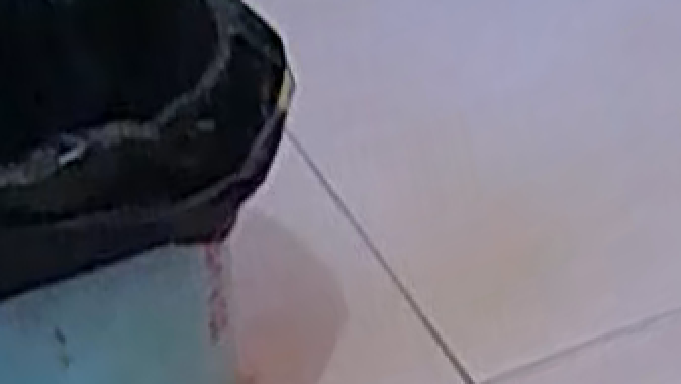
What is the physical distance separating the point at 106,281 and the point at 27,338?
0.061m

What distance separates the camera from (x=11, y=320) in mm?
908

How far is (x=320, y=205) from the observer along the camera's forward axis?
1.253 metres

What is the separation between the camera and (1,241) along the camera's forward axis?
34.79 inches

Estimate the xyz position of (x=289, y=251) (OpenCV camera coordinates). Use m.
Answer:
(-0.040, 0.047, 1.269)

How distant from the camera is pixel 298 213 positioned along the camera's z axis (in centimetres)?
125.3

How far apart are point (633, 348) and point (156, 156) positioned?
39.5 cm

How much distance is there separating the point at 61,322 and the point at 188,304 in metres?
0.080

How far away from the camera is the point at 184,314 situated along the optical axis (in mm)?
974

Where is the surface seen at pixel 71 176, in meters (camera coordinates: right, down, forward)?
(-0.146, -0.008, 0.880)

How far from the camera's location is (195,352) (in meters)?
1.010

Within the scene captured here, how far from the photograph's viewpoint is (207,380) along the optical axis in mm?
1045

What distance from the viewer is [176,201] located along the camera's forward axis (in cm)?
89.0

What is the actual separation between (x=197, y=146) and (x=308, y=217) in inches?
14.56

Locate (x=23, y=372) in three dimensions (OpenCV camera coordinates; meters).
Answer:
(-0.188, 0.107, 0.961)

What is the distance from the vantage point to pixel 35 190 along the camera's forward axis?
87.3 cm
